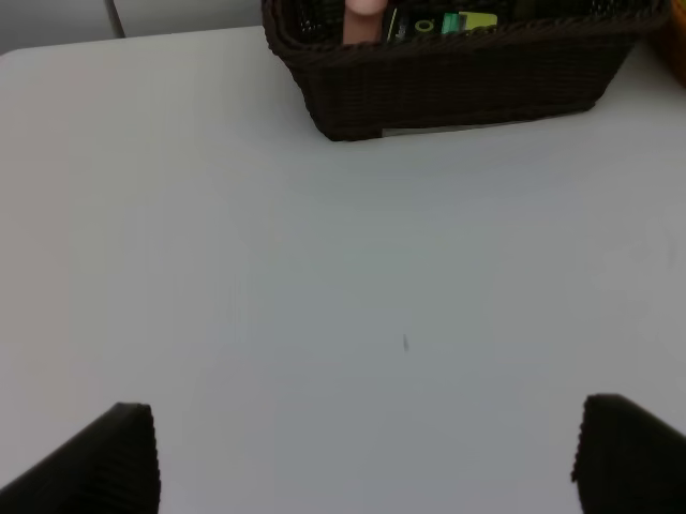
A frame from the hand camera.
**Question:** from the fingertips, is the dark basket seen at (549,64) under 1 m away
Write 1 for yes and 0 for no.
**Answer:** 1

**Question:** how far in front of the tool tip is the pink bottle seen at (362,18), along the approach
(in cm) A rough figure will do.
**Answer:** 42

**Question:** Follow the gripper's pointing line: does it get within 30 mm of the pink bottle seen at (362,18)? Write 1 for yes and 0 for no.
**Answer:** 0

